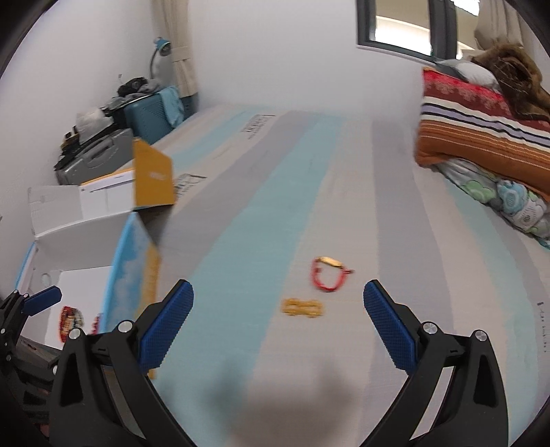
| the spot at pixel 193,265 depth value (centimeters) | 34.0 |
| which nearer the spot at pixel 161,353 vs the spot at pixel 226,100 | spot at pixel 161,353 |
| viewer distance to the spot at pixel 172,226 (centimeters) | 41.9 |
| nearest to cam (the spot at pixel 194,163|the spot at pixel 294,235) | spot at pixel 294,235 |
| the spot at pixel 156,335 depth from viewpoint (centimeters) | 6.5 |
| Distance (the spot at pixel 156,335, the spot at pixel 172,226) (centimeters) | 40.2 |
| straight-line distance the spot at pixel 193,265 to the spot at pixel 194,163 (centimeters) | 45.9 |
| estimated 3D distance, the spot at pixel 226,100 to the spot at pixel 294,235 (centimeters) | 110.5 |
